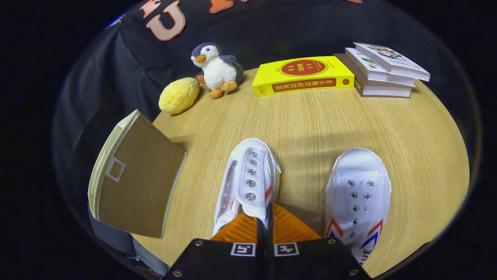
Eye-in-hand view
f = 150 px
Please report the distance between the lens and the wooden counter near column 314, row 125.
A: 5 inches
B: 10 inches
B: 10 inches
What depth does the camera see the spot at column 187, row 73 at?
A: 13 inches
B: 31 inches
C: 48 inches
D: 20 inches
B: 31 inches
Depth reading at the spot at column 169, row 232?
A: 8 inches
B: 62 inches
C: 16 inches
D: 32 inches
A: 8 inches
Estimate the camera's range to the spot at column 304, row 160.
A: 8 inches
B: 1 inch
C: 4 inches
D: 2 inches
A: 8 inches
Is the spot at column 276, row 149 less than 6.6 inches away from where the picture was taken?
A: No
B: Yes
A: No
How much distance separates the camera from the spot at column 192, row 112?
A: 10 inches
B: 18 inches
B: 18 inches
